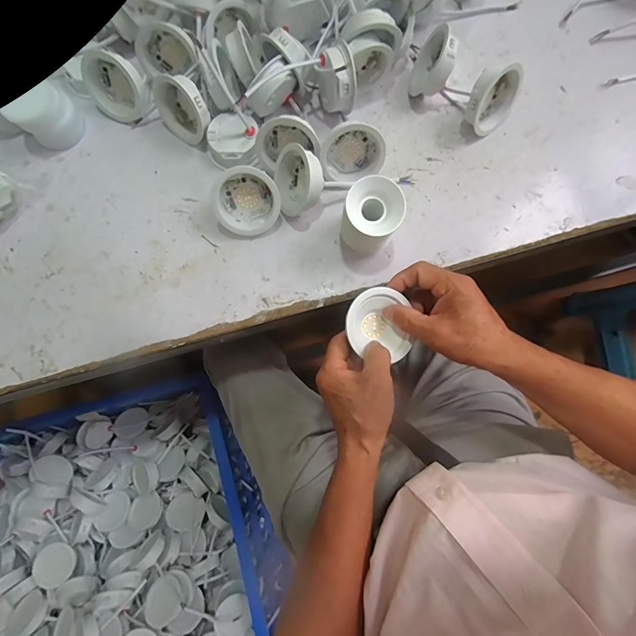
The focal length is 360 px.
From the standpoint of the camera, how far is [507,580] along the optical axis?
247 millimetres

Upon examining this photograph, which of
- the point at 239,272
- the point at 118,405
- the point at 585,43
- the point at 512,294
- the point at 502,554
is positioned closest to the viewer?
the point at 502,554

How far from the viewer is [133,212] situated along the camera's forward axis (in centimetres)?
43.2

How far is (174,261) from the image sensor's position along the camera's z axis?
1.368ft

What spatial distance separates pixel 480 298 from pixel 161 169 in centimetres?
38.9

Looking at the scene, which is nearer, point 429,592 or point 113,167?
point 429,592

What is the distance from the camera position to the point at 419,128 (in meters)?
0.44

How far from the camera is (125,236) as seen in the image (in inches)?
16.70

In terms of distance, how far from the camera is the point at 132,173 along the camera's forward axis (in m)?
0.44

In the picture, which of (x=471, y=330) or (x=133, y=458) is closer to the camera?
(x=471, y=330)

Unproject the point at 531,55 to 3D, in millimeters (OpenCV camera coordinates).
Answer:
(268, -329, 457)

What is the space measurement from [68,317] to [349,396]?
1.074ft

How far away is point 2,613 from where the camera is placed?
667 mm

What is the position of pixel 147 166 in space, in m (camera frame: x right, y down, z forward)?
(-0.207, -0.184, 0.443)

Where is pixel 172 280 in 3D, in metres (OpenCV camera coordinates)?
(-0.165, -0.043, 0.413)

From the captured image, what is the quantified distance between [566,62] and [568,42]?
2.8cm

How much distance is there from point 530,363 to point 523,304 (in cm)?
95.6

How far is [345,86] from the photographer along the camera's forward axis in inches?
15.45

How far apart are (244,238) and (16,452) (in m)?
0.72

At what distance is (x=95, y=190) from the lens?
43.9 cm

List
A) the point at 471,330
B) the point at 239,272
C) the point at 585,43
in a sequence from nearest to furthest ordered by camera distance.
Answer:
the point at 471,330
the point at 239,272
the point at 585,43

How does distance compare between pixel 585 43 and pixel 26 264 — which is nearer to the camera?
pixel 26 264

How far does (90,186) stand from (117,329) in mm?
184
